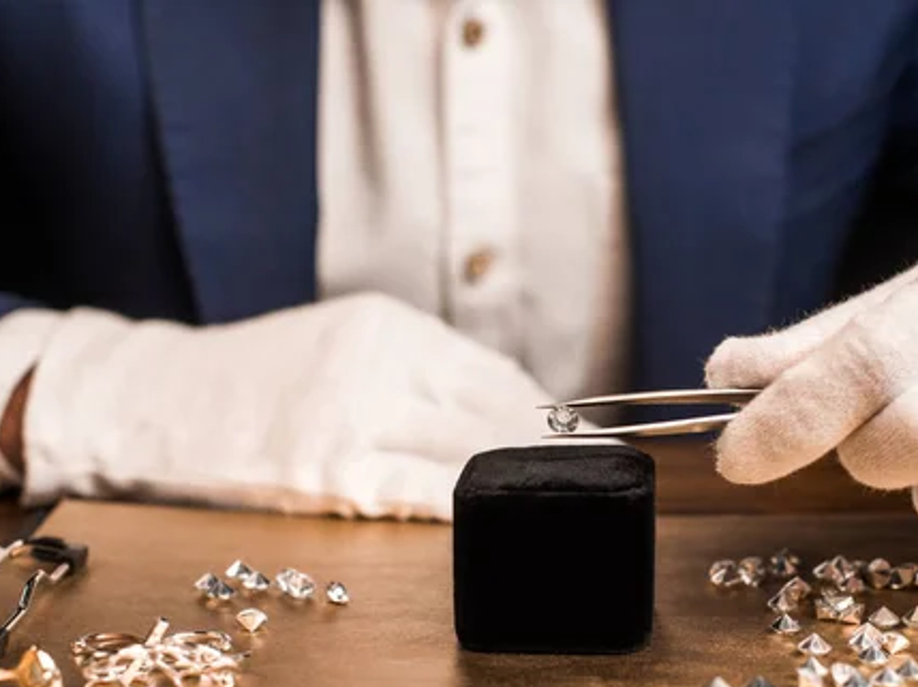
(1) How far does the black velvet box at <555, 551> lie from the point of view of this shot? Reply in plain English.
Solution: The camera depth at the black velvet box at <555, 551> is 547 millimetres.
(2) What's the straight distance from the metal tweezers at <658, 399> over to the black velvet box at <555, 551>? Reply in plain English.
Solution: The black velvet box at <555, 551> lies at a distance from the metal tweezers at <658, 399> of about 60 millimetres.
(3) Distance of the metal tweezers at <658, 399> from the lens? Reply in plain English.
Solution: In camera coordinates, the metal tweezers at <658, 399> have a depth of 585 millimetres.
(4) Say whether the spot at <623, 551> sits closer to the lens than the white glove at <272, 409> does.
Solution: yes
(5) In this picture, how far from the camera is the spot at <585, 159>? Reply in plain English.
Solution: From the viewpoint of this photo, the spot at <585, 159> is 868 millimetres away.
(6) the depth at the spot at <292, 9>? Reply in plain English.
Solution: The spot at <292, 9> lies at roughly 841 millimetres from the camera.
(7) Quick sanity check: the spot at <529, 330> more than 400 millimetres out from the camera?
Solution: yes
